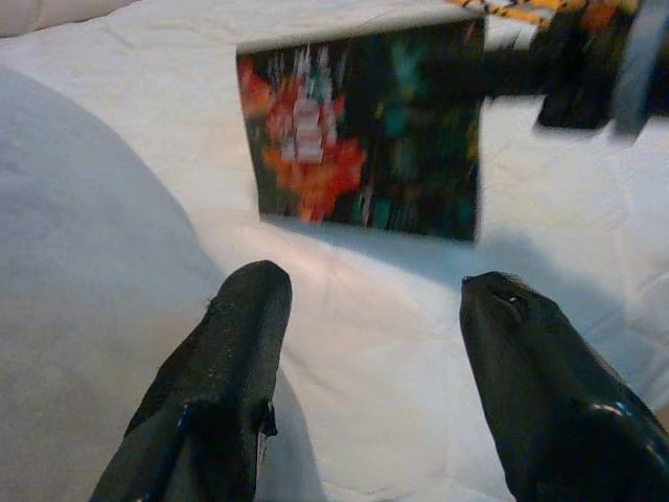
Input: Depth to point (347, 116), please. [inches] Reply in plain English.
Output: About 11.9 inches from the camera.
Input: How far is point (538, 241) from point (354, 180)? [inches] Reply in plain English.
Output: 6.7 inches or so.
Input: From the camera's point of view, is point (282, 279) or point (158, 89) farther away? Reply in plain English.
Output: Probably point (158, 89).
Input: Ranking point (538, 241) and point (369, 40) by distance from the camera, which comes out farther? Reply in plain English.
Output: Point (538, 241) sits farther back.
